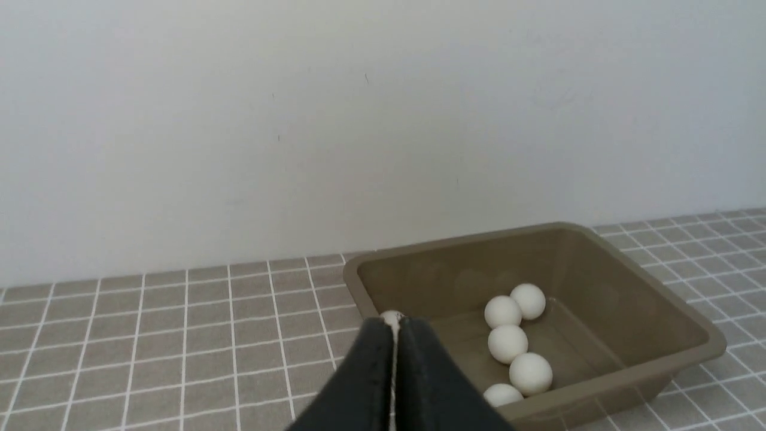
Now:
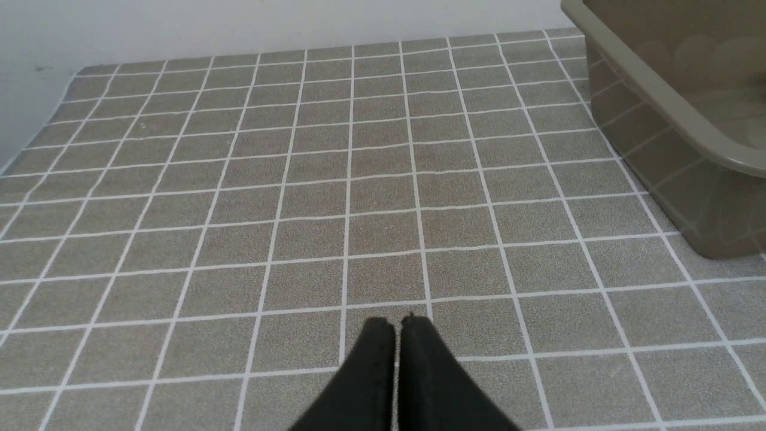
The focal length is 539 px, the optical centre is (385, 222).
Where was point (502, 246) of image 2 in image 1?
out of view
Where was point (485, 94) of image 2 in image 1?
[297, 318]
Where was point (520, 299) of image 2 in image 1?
out of view
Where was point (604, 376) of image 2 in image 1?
out of view
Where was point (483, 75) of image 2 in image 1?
[295, 297]
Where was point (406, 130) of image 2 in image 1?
[232, 358]
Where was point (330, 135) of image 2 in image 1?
[165, 367]
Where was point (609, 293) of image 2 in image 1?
out of view
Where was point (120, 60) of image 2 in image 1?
out of view
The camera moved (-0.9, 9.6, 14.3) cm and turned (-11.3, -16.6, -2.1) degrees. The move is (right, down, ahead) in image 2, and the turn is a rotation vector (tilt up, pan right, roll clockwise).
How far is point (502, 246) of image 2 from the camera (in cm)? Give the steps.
In image 1: out of view, so can't triangulate
Depth by eye ≈ 33.3 cm
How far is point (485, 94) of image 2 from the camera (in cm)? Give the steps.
In image 1: (297, 318)
Lens distortion: small
Corrected for the turn = (297, 318) rotated by (11.3, 16.6, 2.1) degrees = (453, 209)
Disparity in y = 209 − 94 = 115 px
Pixels from centre = 209 − 222 = -13 px
Depth = (focal length × move down − pixels from centre × move ahead) / disparity = (539 × 9.6 − (-13) × 14.3) / 115 = (5174.4 − (-185.9)) / 115 = 5360.3 / 115 = 46.6 cm
